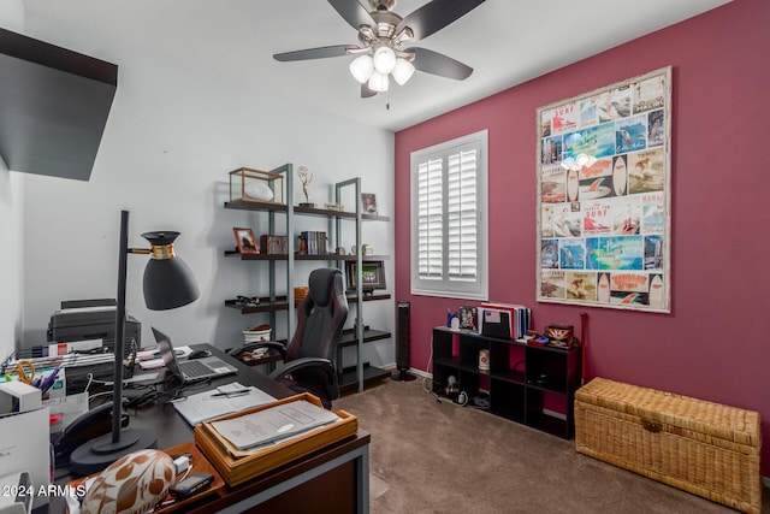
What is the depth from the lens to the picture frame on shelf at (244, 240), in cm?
307.4
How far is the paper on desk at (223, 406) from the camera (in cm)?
130.8
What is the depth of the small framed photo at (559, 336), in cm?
275.6
